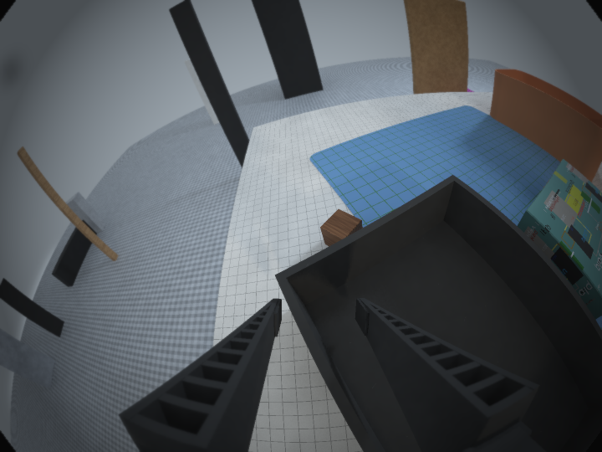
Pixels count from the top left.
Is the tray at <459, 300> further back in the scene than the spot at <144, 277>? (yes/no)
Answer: No
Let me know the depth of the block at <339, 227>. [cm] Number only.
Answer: 18
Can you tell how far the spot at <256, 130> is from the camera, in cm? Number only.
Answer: 42
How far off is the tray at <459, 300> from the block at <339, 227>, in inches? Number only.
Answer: 4
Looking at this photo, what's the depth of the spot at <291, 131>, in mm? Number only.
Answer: 370
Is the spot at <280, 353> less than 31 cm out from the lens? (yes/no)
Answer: Yes
